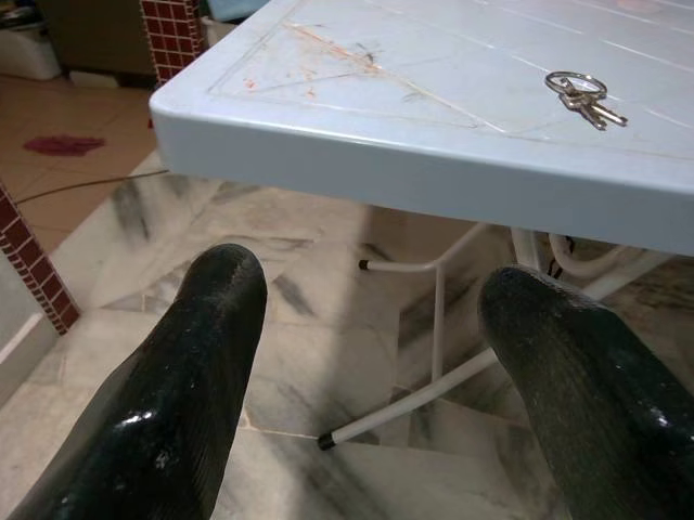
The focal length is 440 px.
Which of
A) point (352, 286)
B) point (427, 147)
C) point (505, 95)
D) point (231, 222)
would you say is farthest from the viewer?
point (231, 222)

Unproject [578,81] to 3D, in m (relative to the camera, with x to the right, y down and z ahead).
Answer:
(0.166, -0.129, 0.319)

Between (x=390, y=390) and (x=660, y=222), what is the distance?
2.394 feet

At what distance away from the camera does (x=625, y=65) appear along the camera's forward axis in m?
0.35

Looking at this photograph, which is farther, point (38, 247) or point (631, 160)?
point (38, 247)

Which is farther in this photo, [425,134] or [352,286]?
[352,286]

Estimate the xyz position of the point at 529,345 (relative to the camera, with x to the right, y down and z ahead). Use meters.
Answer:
(0.034, 0.017, 0.084)

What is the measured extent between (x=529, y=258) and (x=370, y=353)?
0.53 meters

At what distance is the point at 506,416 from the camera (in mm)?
884

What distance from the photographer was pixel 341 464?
81.1 centimetres

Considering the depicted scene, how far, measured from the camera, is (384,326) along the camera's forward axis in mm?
1005

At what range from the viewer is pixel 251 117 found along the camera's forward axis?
25.0cm

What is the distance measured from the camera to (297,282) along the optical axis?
3.579 ft

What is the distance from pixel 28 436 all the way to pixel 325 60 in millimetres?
888

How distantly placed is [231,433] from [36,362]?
1.05 m

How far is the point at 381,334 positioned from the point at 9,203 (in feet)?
2.50

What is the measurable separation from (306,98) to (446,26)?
20.2 cm

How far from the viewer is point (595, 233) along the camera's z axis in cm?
24.7

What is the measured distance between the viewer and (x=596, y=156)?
242mm

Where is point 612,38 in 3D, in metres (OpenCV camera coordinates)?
(0.241, -0.203, 0.403)

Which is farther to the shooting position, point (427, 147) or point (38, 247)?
point (38, 247)

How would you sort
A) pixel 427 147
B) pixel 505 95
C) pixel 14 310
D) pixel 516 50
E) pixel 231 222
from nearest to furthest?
1. pixel 427 147
2. pixel 505 95
3. pixel 516 50
4. pixel 14 310
5. pixel 231 222

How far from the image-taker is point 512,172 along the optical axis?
235 millimetres
